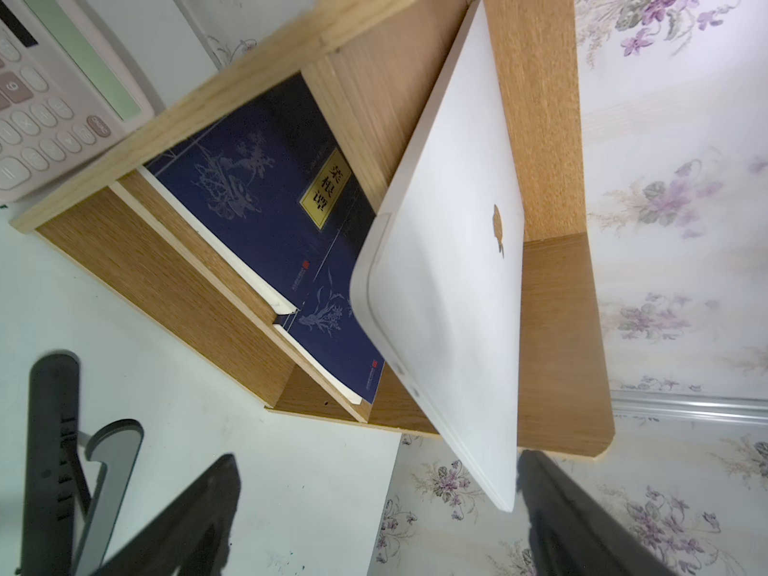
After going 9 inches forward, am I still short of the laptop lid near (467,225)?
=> no
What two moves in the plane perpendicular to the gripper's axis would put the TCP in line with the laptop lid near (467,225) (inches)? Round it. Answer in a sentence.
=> Lining the jaws up with the laptop lid near (467,225) requires a translation of 2 inches to the right and 1 inch up.
